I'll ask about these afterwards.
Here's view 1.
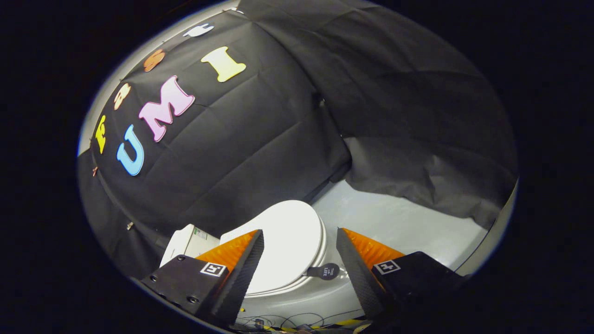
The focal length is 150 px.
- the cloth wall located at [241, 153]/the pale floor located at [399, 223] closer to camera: The pale floor.
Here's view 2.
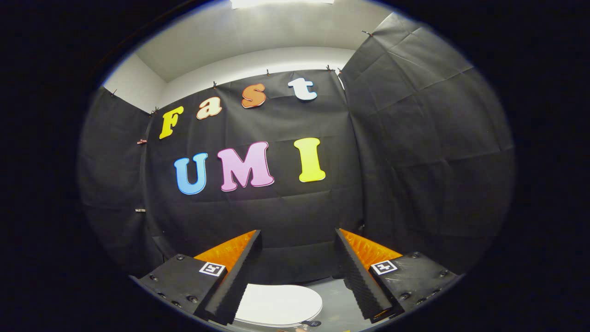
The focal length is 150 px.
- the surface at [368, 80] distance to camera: 681 mm.
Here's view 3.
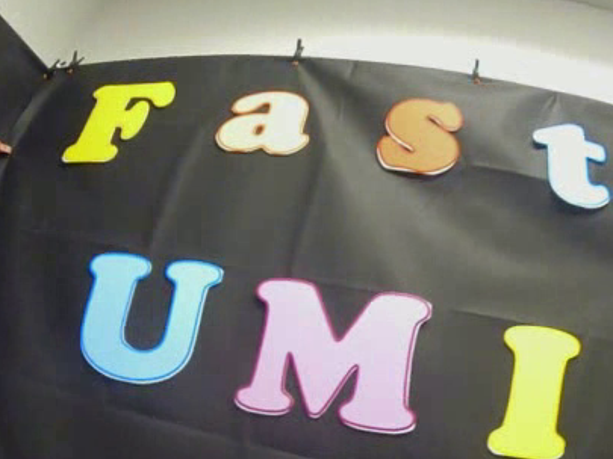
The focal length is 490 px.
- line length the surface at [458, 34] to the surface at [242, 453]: 1992 mm.
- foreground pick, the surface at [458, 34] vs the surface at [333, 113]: The surface at [333, 113].
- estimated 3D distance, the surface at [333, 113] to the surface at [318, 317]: 629 mm.
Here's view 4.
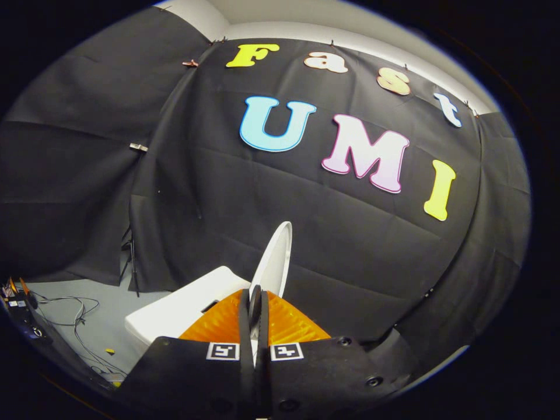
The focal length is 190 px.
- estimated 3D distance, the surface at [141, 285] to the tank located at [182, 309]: 1037 mm.
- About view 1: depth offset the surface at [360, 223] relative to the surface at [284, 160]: -257 mm.
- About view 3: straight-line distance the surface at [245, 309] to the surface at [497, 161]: 715 mm.
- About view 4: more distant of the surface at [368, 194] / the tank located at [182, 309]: The surface at [368, 194].
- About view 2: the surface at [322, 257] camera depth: 885 mm.
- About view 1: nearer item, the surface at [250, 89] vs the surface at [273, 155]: The surface at [250, 89].
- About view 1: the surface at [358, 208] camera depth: 756 mm.
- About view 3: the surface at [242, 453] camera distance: 882 mm.
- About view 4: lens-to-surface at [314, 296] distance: 862 mm.
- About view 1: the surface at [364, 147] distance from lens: 820 mm.
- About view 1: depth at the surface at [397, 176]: 692 mm.
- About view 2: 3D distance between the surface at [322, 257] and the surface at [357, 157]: 855 mm.
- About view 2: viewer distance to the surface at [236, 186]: 910 mm.
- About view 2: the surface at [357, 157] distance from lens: 936 mm.
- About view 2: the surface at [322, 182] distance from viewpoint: 921 mm.
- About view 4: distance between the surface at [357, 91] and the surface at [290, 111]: 392 mm.
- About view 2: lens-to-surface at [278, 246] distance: 882 mm.
